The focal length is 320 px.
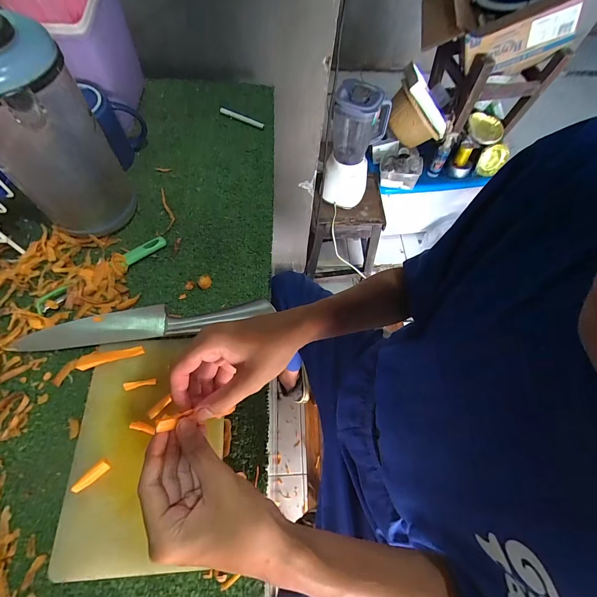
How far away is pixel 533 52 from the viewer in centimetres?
105.2

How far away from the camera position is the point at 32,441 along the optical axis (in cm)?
33.0

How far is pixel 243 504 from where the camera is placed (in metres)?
0.227

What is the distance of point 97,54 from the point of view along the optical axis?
477mm

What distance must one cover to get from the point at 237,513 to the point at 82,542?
0.575 feet

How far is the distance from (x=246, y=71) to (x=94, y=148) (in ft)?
1.773

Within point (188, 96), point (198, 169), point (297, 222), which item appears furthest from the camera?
point (297, 222)

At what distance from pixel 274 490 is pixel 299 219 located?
1.009 m

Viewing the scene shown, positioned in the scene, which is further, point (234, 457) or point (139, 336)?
point (139, 336)

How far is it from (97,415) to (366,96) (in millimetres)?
991

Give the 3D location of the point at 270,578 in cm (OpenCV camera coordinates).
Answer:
(-1.9, 19.3, 21.8)

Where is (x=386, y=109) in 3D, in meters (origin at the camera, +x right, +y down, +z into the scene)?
(0.266, -0.573, 0.957)

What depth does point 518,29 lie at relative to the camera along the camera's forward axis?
3.170 ft

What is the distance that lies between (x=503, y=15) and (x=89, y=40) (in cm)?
112.0

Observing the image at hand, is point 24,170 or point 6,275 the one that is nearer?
point 24,170

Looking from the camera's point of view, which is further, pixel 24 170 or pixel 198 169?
pixel 198 169

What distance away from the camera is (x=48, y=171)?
13.89 inches

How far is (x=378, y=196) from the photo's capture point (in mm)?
1262

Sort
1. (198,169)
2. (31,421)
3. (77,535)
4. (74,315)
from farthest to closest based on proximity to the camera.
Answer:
1. (198,169)
2. (74,315)
3. (31,421)
4. (77,535)

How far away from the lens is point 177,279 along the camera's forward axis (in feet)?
1.404

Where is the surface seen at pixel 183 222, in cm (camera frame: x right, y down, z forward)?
(-17.1, -11.3, 47.0)

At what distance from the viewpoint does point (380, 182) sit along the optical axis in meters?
1.323

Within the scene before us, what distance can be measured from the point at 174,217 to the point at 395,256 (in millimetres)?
1433
